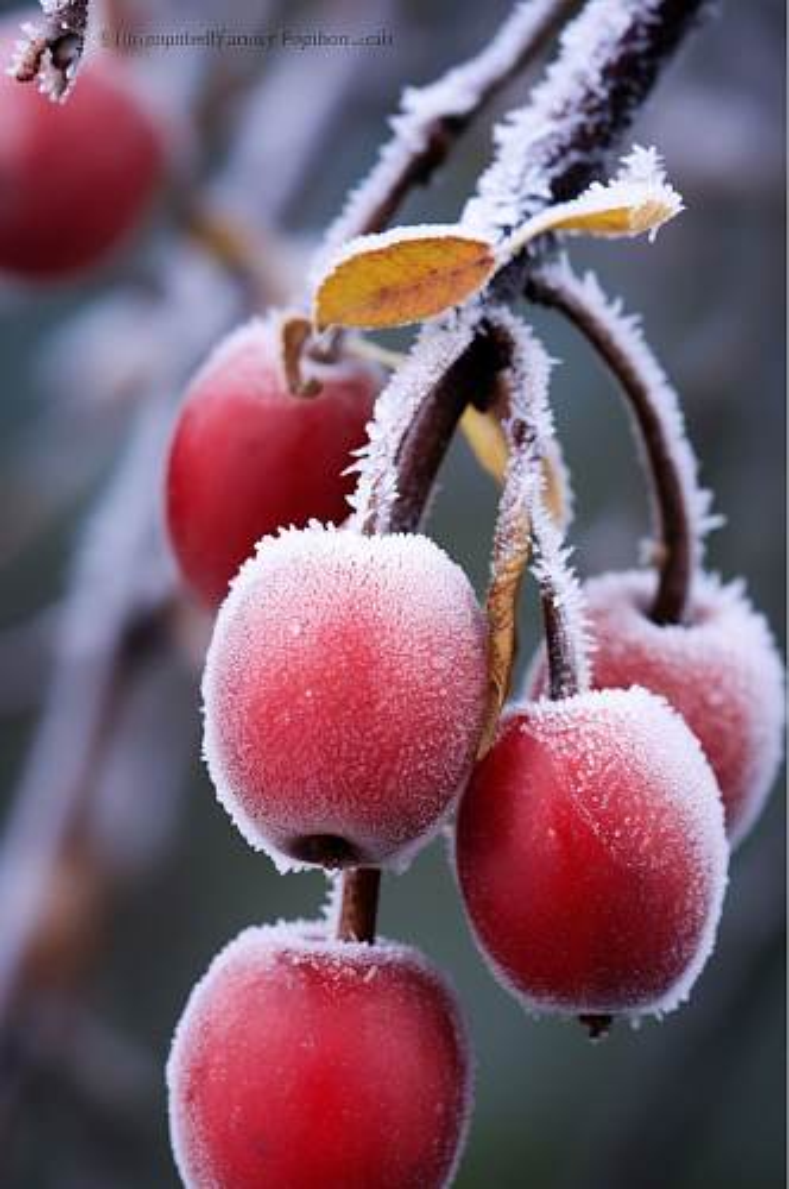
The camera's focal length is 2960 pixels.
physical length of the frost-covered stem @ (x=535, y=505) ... 3.1 cm
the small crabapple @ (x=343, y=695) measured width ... 2.1 cm
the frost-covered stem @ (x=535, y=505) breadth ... 0.3 cm
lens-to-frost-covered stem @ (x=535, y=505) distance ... 23.0 cm
